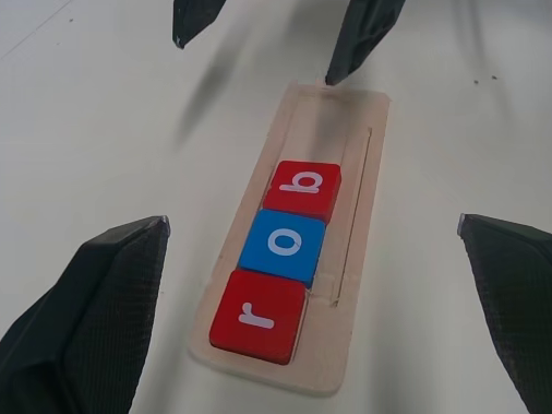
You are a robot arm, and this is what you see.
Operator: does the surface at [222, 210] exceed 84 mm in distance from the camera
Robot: Yes.
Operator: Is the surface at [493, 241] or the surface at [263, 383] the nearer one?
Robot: surface at [493, 241]
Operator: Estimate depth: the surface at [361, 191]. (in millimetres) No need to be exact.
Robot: 204
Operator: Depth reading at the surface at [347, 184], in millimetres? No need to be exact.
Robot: 207
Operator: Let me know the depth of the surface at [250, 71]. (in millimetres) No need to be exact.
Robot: 279
